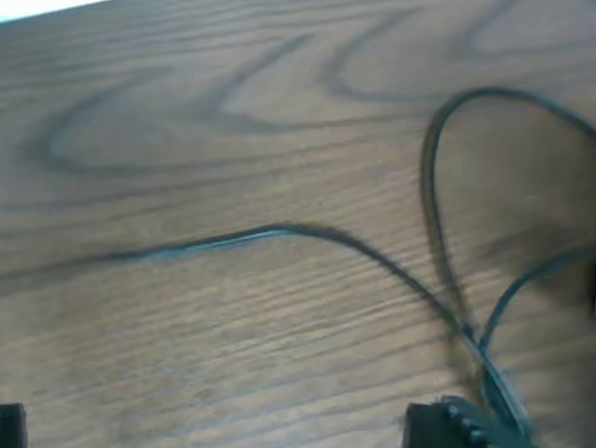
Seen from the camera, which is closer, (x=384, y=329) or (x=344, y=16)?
(x=384, y=329)

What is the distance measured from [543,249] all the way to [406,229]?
0.307 ft

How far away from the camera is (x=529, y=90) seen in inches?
17.21

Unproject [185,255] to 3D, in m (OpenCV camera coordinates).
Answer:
(-0.069, 0.019, 0.334)

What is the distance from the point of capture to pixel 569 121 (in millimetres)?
435

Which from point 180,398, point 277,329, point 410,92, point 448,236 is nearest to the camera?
point 180,398

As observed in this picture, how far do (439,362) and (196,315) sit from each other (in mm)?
149

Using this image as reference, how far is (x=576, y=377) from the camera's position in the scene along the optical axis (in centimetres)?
37.0

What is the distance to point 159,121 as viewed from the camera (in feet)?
1.18

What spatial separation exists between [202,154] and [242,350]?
4.96 inches

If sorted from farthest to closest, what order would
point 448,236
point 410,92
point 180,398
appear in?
point 410,92, point 448,236, point 180,398

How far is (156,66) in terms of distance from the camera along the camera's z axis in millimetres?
371

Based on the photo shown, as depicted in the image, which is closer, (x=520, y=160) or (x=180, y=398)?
(x=180, y=398)

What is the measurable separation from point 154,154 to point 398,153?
0.16 metres

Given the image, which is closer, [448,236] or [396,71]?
[448,236]

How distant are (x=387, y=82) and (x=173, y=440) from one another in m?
0.28

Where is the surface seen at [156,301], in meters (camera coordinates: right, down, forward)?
(-0.084, 0.046, 0.321)

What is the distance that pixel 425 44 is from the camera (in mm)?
429

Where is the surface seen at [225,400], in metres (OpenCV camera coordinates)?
(-0.042, 0.099, 0.313)

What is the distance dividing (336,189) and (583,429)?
20.6cm

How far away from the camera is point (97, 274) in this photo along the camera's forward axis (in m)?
0.32

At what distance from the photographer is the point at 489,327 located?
0.37 meters

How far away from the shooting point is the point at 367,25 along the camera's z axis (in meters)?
0.42
